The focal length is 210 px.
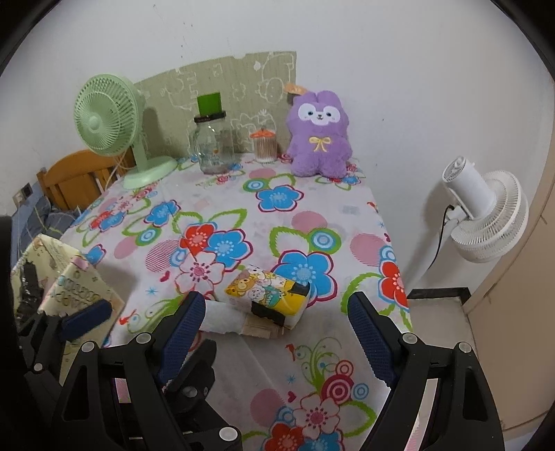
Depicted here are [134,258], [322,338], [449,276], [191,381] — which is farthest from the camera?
[449,276]

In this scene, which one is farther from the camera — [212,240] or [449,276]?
[449,276]

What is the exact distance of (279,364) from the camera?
0.566 feet

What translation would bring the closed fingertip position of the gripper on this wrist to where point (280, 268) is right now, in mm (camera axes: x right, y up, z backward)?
(5, -1, -128)

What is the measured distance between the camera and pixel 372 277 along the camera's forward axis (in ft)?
0.786

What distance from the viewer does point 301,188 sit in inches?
15.75

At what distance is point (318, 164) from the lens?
414 mm

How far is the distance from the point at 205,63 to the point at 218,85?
0.259 feet

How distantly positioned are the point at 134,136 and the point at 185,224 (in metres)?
0.273

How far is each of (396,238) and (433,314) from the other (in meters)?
0.625

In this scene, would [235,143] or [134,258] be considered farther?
[235,143]

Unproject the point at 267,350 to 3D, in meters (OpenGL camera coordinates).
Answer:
(-0.008, -0.107, -0.183)

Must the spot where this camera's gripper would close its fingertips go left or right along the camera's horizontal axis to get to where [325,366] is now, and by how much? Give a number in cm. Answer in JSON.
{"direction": "right", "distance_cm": 4.4}

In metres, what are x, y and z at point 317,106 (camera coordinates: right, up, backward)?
(0.092, 0.288, -0.400)

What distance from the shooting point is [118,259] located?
0.277 metres

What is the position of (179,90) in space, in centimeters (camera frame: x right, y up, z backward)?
(-27.1, 41.6, -45.0)

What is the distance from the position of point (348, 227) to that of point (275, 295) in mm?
177

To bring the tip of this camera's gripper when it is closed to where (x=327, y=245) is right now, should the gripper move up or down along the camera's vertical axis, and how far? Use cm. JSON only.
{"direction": "up", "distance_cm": 2.7}

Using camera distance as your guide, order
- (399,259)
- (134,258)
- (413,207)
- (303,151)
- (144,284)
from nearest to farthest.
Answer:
(144,284), (134,258), (303,151), (413,207), (399,259)

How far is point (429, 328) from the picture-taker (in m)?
0.830

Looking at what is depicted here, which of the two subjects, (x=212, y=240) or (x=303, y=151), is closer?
(x=212, y=240)

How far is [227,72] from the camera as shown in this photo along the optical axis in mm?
417

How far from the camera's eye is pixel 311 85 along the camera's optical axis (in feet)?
1.390

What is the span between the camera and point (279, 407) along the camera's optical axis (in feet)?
0.463

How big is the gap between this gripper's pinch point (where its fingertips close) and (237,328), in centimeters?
8.8

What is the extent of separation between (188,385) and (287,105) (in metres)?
0.568

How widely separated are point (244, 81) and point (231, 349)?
0.565m
